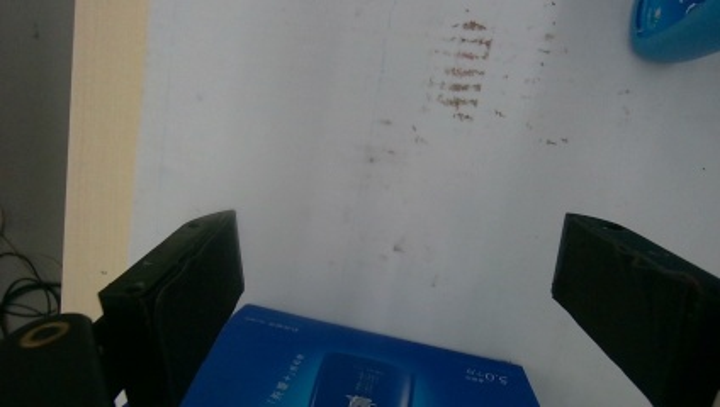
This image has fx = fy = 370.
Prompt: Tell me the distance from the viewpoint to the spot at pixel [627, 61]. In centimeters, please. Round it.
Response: 26 cm

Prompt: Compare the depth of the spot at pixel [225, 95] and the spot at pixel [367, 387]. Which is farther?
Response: The spot at pixel [225, 95]

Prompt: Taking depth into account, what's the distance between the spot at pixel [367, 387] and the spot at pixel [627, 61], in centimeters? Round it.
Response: 29 cm

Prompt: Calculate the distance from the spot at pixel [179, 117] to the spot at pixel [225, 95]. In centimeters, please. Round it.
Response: 5 cm

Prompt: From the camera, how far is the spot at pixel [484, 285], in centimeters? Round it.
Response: 30 cm

